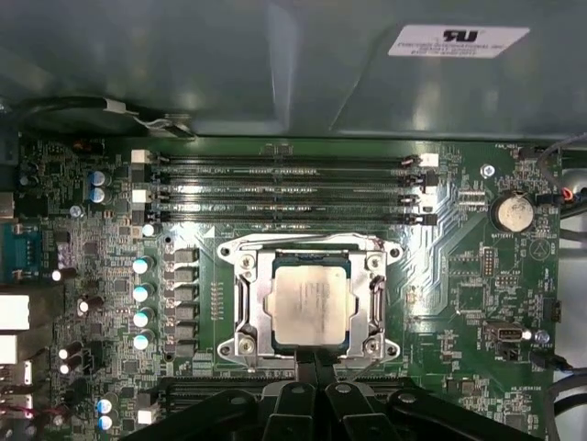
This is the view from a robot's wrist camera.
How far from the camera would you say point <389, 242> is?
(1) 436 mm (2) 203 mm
2

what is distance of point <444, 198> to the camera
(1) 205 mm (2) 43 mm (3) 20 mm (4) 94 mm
1

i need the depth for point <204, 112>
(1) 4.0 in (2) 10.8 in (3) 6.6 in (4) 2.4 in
3

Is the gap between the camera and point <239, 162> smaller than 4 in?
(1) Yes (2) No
2

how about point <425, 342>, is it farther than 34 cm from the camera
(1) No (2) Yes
1

